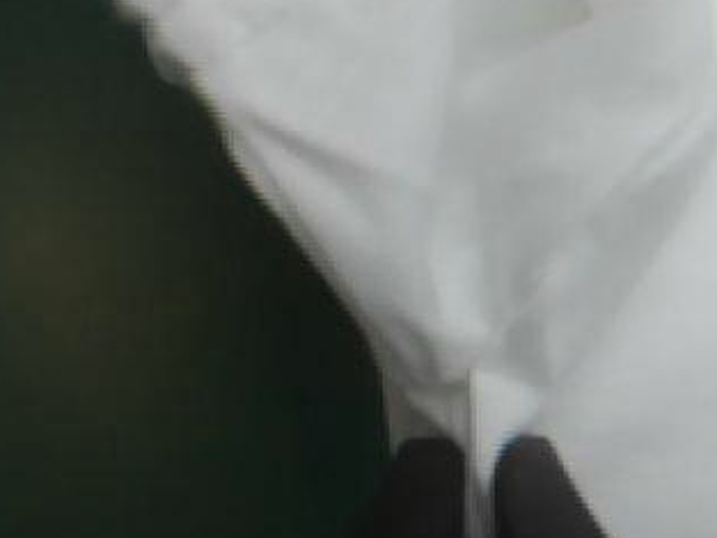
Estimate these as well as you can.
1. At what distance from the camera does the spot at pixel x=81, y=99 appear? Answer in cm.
Roughly 19.1 cm.
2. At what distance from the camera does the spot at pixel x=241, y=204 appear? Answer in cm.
Roughly 19.4 cm.
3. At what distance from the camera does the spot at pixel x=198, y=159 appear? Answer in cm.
Roughly 19.2 cm.
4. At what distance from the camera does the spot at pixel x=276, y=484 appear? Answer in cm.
Roughly 21.0 cm.
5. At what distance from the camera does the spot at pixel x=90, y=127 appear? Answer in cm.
Roughly 19.2 cm.
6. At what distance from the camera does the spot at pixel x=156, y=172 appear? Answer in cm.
Roughly 19.3 cm.
